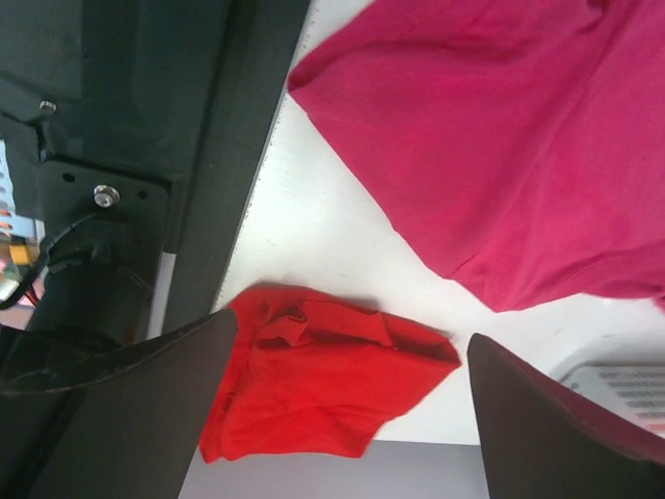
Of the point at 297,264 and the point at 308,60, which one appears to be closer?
the point at 308,60

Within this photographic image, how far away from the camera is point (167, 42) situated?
0.621 ft

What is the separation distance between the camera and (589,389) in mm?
426

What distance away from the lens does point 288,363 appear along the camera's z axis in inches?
14.52

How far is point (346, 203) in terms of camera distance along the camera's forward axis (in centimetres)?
28.0

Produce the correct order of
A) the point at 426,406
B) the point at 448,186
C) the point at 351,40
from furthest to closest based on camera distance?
1. the point at 426,406
2. the point at 448,186
3. the point at 351,40

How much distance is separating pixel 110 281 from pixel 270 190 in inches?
4.51

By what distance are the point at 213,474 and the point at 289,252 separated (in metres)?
0.355

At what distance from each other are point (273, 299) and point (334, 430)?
8.31 inches

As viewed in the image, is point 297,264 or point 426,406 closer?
point 297,264

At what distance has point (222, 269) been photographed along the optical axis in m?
0.303

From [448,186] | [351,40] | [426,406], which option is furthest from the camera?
[426,406]

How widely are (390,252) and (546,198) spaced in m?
0.117

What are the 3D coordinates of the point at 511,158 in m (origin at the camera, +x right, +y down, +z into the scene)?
(0.115, -0.063, 0.261)

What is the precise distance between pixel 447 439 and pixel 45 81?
613mm

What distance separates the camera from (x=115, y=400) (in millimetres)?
73

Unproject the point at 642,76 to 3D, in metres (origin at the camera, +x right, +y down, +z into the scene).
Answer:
(0.184, -0.107, 0.239)

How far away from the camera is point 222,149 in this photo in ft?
0.766

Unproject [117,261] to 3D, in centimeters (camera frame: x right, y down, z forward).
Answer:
(-14.1, 0.4, 26.4)

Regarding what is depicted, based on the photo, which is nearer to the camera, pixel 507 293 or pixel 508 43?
pixel 508 43

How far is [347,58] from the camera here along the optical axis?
210mm

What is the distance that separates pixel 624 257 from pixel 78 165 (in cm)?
38.7

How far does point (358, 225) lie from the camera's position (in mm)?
296
